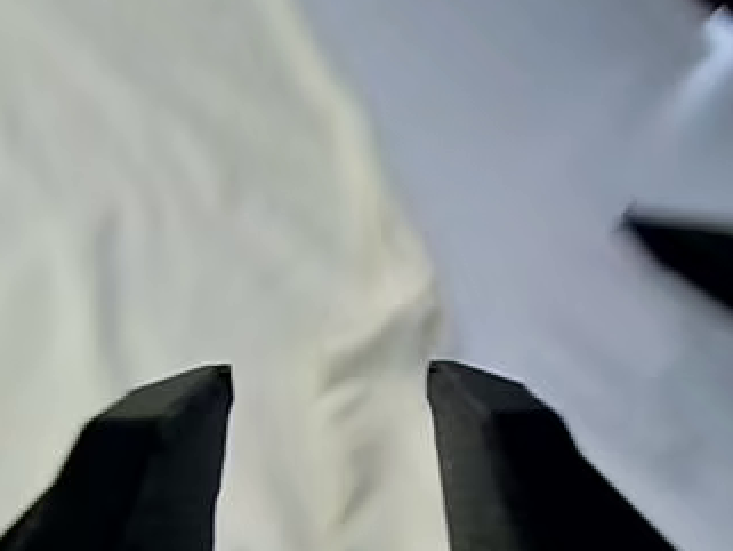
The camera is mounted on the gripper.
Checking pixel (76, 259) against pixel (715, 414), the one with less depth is pixel (76, 259).
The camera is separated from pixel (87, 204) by 24.2 cm.
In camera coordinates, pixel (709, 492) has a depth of 29.2 cm.
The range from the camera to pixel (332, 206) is 30.0 cm.
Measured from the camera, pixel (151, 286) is 23.1 cm away.
